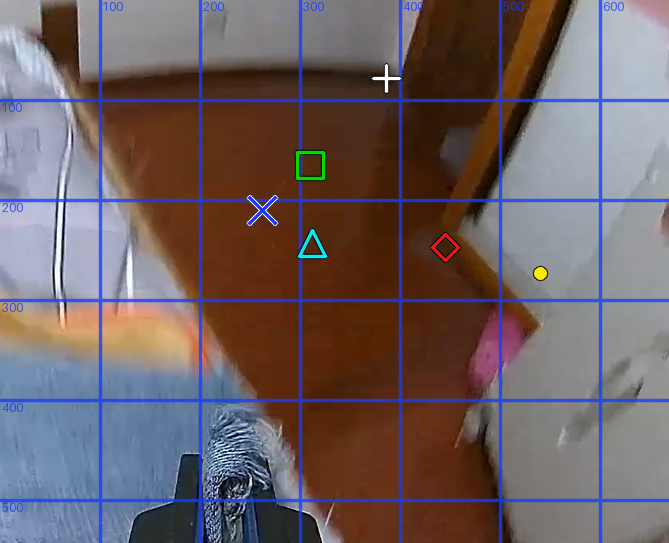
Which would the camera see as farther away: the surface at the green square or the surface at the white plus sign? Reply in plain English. For the surface at the green square versus the surface at the white plus sign, the deeper object is the surface at the white plus sign.
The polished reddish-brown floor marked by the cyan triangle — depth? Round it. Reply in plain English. The camera sees the polished reddish-brown floor marked by the cyan triangle at a depth of 4 ft.
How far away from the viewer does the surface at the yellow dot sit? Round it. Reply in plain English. Seen from the camera, the surface at the yellow dot lies at a depth of 3 ft.
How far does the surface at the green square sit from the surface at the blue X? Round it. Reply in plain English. Going straight from the surface at the blue X to the surface at the green square covers 1 ft.
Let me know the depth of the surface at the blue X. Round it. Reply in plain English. The z-distance from the camera to the surface at the blue X is 4 ft.
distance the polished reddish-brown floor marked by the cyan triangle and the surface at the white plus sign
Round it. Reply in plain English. In the real scene, the polished reddish-brown floor marked by the cyan triangle and the surface at the white plus sign are separated by 4 ft, point to point.
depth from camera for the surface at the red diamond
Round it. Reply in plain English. From where the picture was taken, the surface at the red diamond is about 4 ft away.
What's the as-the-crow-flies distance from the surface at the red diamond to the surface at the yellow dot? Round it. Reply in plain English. As the crow flies, the surface at the red diamond to the surface at the yellow dot is 1 ft.
